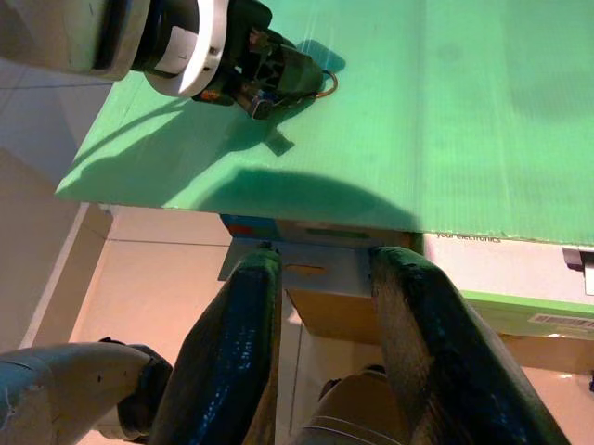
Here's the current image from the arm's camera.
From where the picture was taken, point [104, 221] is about 35.6 inches away.
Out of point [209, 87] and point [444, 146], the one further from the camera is point [444, 146].
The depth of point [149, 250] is 34.4 inches.
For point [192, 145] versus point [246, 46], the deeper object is point [192, 145].
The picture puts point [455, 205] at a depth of 8.0 inches.
